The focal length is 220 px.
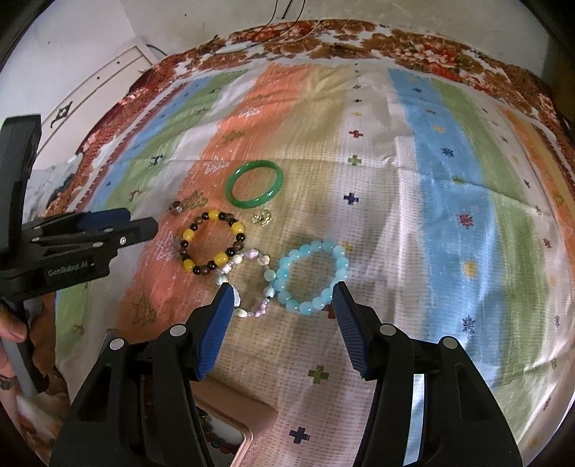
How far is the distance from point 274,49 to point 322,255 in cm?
74.7

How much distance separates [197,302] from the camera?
7.91 inches

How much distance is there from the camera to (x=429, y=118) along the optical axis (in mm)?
281

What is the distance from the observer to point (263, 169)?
0.27 meters

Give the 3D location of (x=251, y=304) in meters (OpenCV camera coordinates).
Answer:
(-0.032, 0.063, 0.192)

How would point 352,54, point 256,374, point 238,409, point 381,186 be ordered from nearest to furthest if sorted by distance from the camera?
point 238,409, point 256,374, point 381,186, point 352,54

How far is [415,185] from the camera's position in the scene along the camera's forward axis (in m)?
0.22

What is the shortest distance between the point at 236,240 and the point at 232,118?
0.839 ft

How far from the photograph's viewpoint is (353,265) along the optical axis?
0.640ft

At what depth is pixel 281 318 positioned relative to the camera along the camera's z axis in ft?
0.60

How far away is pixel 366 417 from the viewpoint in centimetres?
11.9

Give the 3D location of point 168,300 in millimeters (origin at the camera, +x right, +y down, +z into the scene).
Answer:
(-127, 69, 205)

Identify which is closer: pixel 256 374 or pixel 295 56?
pixel 256 374

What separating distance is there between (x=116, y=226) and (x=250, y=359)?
5.89 inches

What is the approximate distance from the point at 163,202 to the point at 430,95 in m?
0.55

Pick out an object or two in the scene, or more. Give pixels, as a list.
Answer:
- shell bracelet (244, 284)
- round-bead bracelet (312, 277)
- box (230, 428)

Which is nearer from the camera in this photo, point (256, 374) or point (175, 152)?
point (256, 374)

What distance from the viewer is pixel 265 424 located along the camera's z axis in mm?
110
